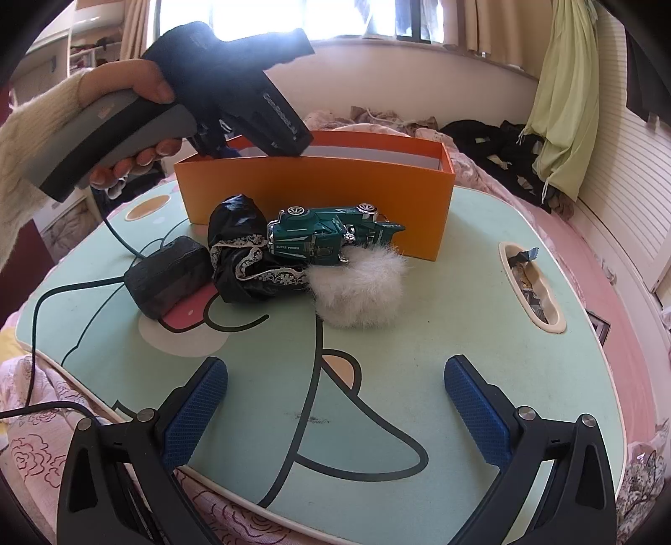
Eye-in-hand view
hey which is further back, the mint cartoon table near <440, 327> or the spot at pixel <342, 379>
The mint cartoon table near <440, 327>.

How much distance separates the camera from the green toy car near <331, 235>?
About 13.0 cm.

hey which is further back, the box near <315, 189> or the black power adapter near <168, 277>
The box.

